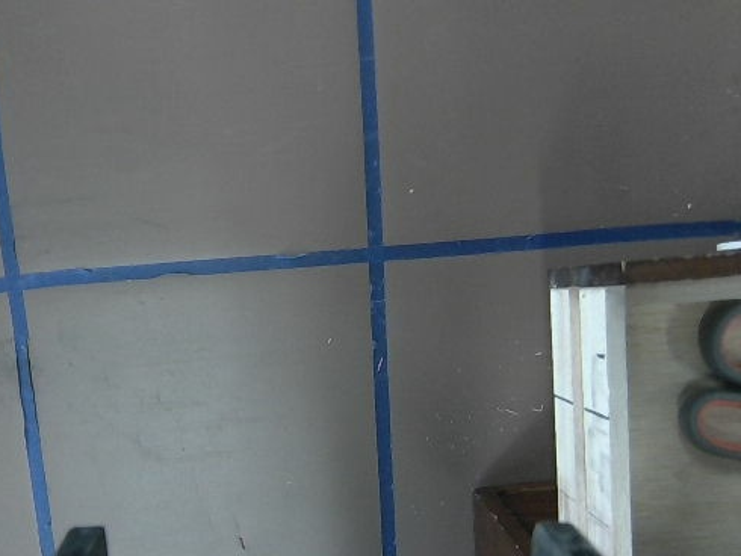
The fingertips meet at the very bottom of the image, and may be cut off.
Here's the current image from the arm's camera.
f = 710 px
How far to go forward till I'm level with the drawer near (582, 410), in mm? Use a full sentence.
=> The along-axis distance from the fingertips to the drawer near (582, 410) works out to 166 millimeters.
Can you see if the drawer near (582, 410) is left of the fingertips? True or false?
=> False
